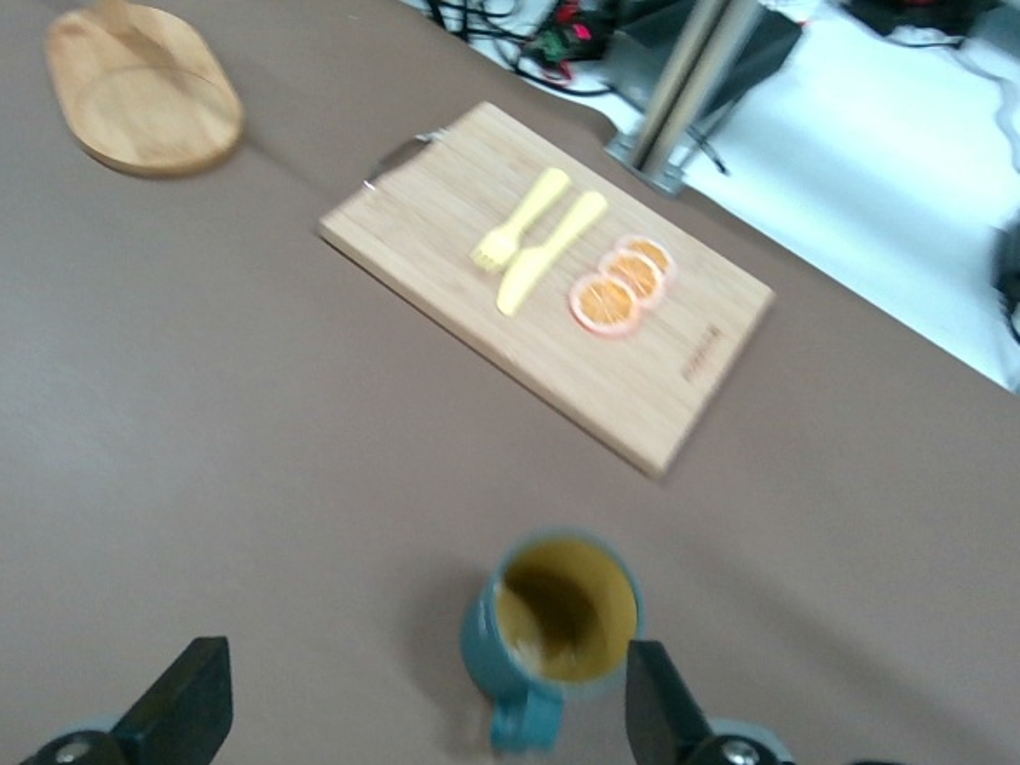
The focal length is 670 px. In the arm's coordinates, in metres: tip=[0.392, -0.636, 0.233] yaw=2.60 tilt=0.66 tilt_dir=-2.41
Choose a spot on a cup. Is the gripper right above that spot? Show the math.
Cup: at (552, 625)
Spot straight below the gripper: (357, 757)
Gap right in the picture ≈ 0.111 m
Gap up in the picture ≈ 0.072 m
Picture right, in the arm's axes = (cos(yaw), sin(yaw)) = (cos(2.60), sin(2.60)) = (-0.857, 0.516)
Picture up, in the arm's axes = (-sin(yaw), cos(yaw)) = (-0.516, -0.857)
Move = gap right × picture right + gap up × picture up = 0.111 × (-0.857, 0.516) + 0.072 × (-0.516, -0.857) = (-0.132, -0.004) m
New position = tip + move = (0.392, -0.636) + (-0.132, -0.004) = (0.260, -0.640) m
Length of the move = √((-0.132)² + (-0.004)²) = 0.132 m
Lined up (within 0.02 m)? 0.132 ≥ 0.02, so no
